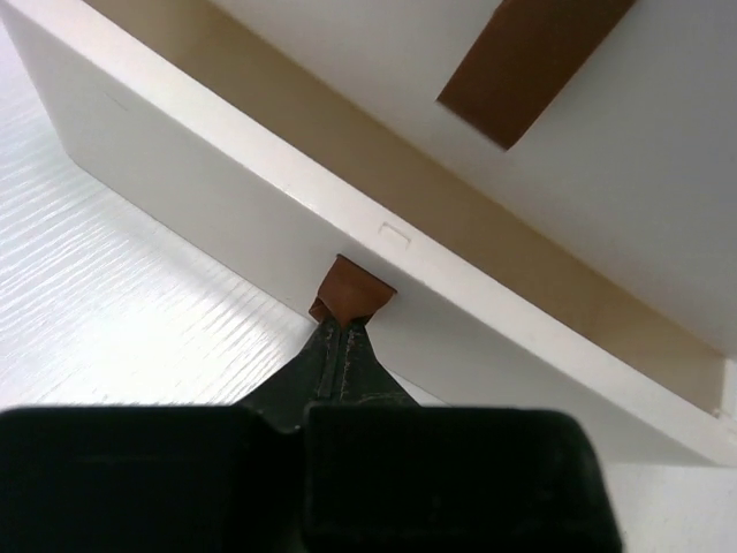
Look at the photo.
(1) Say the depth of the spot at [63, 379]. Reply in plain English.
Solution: That's 153 mm.
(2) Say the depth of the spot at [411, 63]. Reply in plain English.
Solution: That's 114 mm.
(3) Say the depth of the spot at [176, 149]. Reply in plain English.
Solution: That's 127 mm.
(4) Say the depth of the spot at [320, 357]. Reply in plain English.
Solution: That's 108 mm.
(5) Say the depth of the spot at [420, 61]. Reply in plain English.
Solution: That's 112 mm.
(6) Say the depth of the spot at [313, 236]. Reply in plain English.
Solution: That's 127 mm.
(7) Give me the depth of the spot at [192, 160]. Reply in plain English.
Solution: 127 mm.
